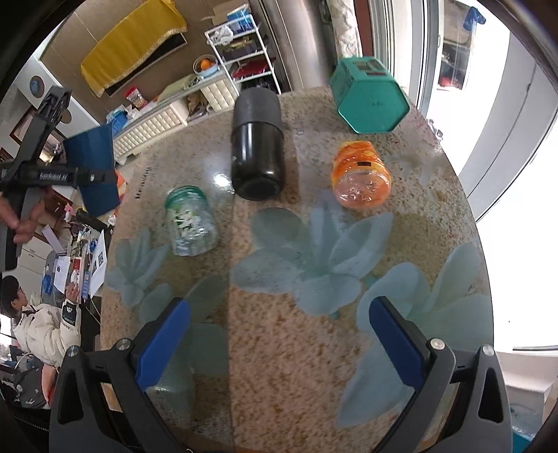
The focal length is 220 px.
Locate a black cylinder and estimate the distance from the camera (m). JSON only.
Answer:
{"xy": [258, 156], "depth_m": 0.234}

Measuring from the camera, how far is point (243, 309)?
24.1 centimetres

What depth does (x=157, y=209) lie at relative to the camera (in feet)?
1.150

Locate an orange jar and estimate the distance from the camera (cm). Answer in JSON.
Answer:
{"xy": [361, 179], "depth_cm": 20.0}

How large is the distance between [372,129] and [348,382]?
0.336 meters

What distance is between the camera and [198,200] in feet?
0.848

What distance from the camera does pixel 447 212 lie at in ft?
0.691

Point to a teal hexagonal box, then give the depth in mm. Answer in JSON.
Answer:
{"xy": [367, 96], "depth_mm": 219}

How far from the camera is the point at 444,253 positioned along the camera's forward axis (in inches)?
7.75

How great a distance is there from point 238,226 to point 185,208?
2.97 inches

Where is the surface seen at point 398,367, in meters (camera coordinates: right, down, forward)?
(0.052, 0.058, 0.071)

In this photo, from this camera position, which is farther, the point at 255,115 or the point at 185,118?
the point at 185,118

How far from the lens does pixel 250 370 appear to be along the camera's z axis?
21.1 centimetres

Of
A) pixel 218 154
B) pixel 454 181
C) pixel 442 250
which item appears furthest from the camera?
pixel 218 154

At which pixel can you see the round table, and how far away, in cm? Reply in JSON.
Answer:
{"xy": [296, 365], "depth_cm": 20.1}

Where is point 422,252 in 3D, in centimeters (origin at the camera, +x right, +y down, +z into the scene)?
(16.2, 1.8, 20.6)

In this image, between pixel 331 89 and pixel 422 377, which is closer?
pixel 422 377

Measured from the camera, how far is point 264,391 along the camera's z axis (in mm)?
197

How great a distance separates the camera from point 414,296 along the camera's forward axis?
0.633ft

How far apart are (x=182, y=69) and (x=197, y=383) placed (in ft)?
7.258

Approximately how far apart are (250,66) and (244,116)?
1.551 m
